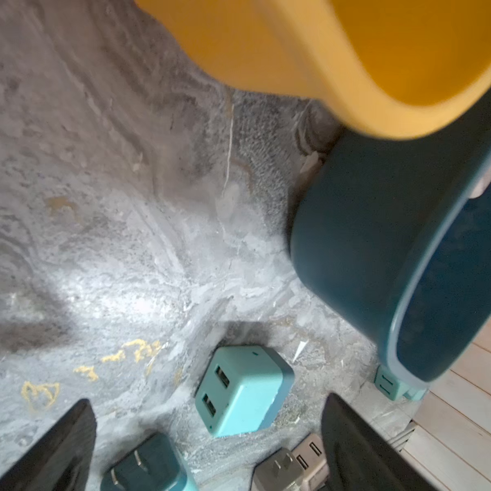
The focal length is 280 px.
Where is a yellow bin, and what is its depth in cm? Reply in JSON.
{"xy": [399, 62], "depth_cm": 7.5}
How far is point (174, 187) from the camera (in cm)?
10.6
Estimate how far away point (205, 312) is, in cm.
14.1
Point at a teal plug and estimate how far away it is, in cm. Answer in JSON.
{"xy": [249, 377], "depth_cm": 14.1}
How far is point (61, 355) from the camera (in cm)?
10.9
